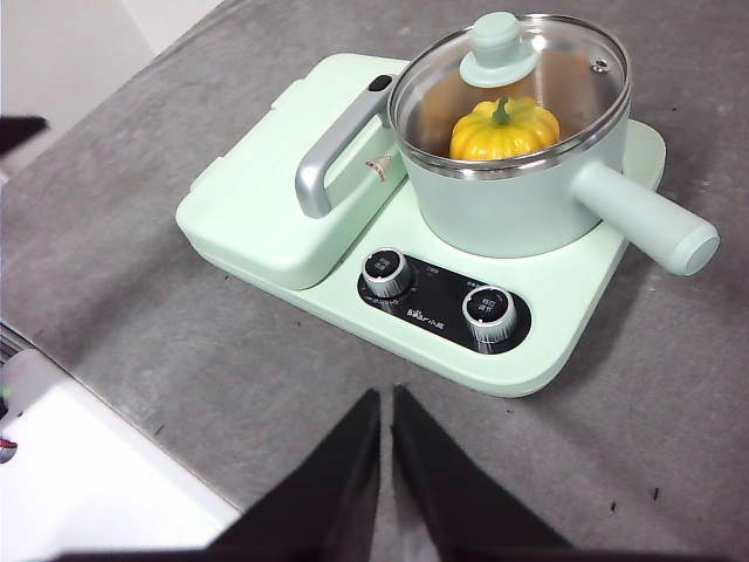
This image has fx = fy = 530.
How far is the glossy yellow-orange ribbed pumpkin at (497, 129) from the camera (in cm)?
38.4
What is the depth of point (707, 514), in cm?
30.0
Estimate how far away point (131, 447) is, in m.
0.440
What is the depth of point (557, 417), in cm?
35.6
